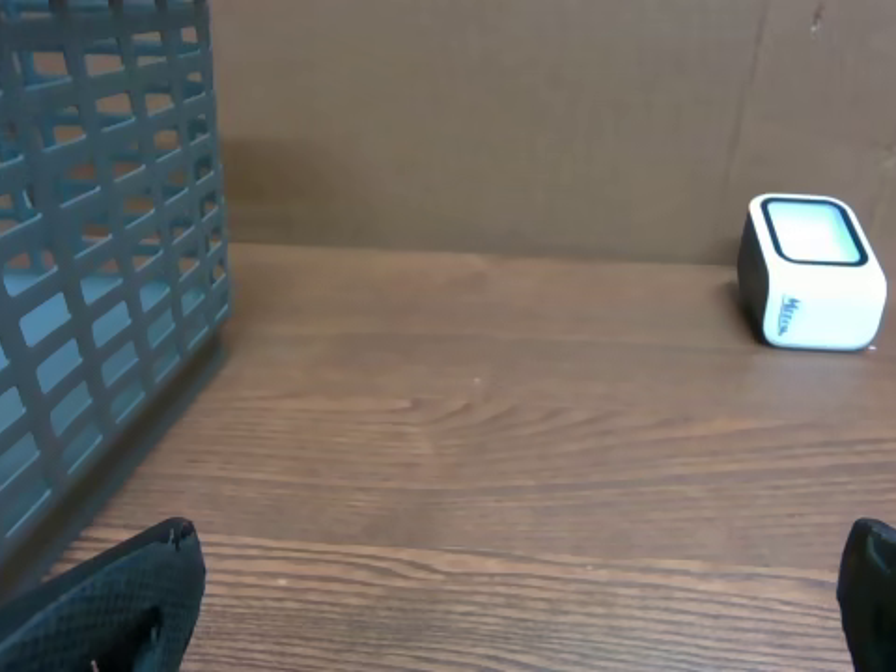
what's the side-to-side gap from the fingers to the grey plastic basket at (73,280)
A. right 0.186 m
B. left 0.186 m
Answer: B
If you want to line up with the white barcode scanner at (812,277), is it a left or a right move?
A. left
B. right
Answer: B
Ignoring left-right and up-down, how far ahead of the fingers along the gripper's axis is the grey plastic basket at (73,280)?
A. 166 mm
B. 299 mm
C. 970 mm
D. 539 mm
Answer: A
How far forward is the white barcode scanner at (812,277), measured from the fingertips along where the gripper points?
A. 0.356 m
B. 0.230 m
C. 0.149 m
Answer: A
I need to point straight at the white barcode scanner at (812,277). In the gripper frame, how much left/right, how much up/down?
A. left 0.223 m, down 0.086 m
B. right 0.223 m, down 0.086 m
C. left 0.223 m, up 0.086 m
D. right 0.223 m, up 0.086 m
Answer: B
